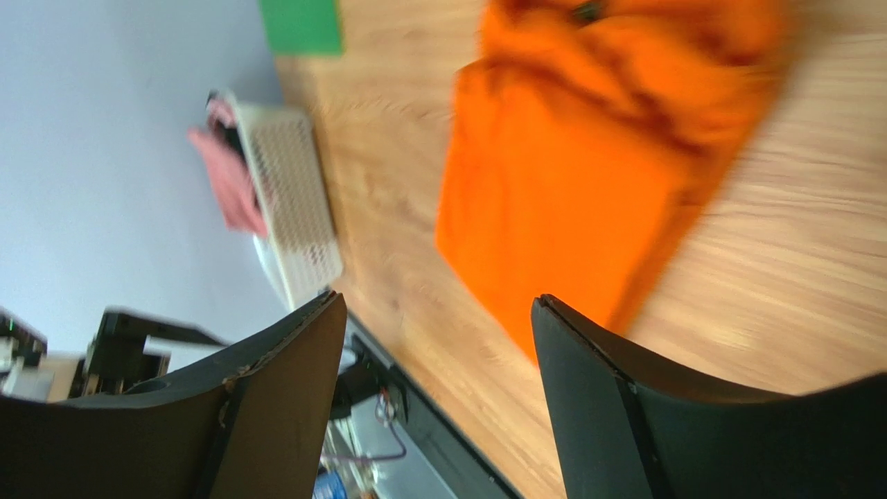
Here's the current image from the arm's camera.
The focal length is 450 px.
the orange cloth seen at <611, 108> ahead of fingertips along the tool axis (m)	0.105
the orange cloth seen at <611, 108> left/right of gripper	right
